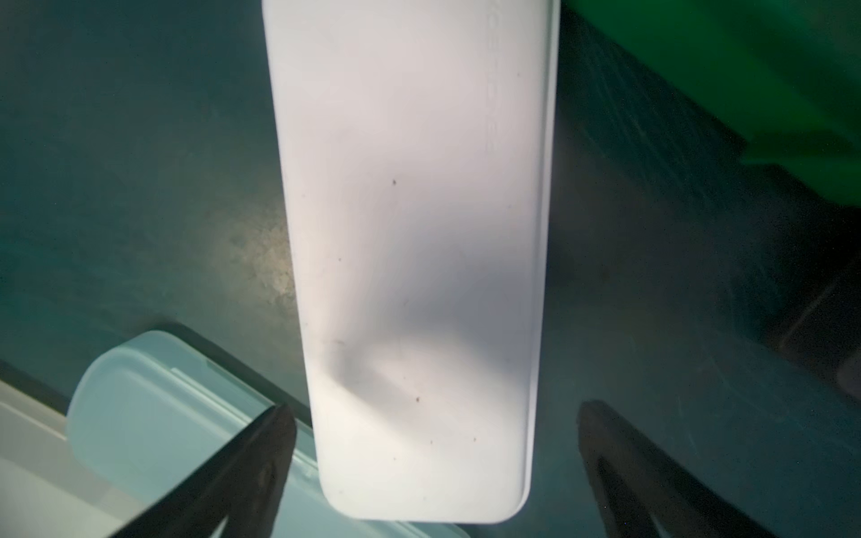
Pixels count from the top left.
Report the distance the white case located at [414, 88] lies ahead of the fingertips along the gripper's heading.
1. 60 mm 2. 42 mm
2

